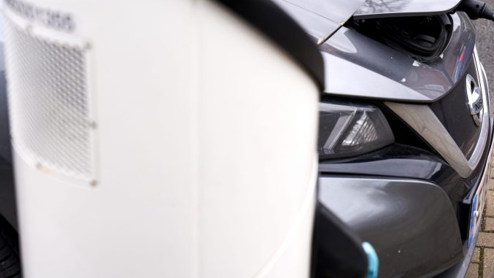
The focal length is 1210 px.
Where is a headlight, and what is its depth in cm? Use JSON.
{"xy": [352, 130], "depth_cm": 256.0}
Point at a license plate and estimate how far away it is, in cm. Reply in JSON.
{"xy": [479, 203], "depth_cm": 277.3}
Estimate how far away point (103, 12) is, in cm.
172.6
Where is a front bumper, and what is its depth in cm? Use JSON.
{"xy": [413, 203], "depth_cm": 254.0}
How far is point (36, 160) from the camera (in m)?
1.864
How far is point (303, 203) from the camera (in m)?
1.939
